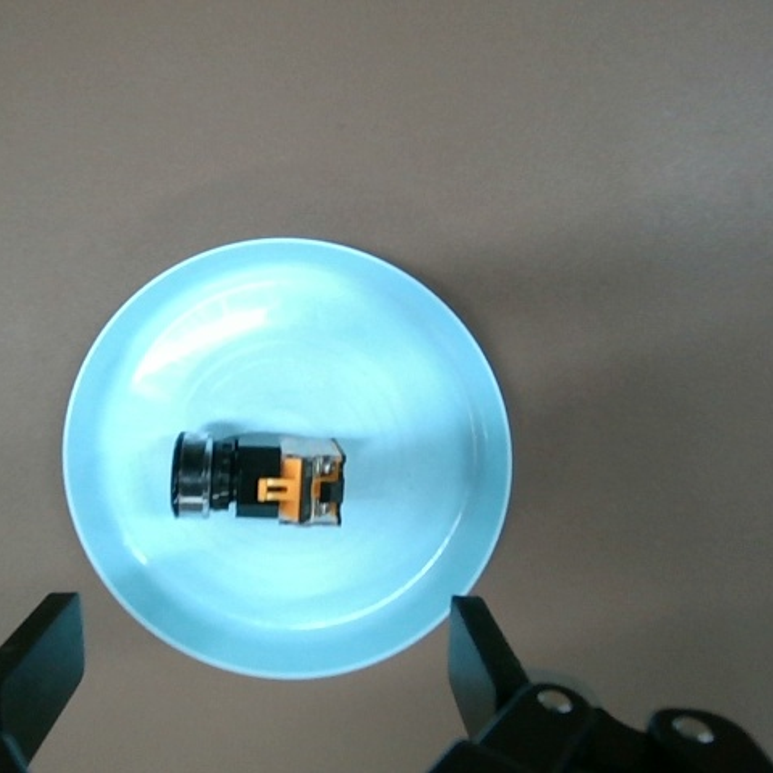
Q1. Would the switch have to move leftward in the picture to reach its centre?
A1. no

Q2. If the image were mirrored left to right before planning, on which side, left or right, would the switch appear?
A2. right

